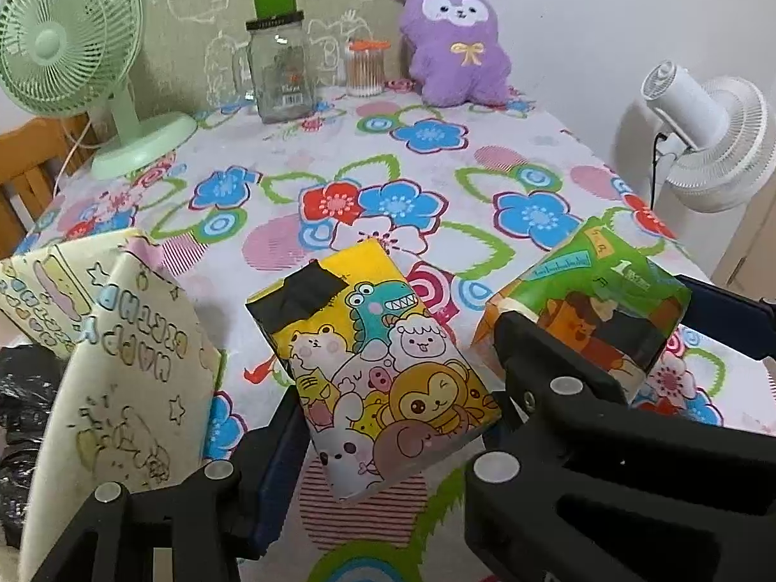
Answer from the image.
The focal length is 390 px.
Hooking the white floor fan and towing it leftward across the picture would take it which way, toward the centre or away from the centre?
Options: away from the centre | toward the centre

toward the centre

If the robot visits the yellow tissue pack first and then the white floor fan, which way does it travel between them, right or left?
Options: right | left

right

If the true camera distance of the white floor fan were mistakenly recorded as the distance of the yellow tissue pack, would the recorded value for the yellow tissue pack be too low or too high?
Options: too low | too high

too high

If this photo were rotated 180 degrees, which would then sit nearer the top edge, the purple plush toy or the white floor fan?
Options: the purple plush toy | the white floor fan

the white floor fan

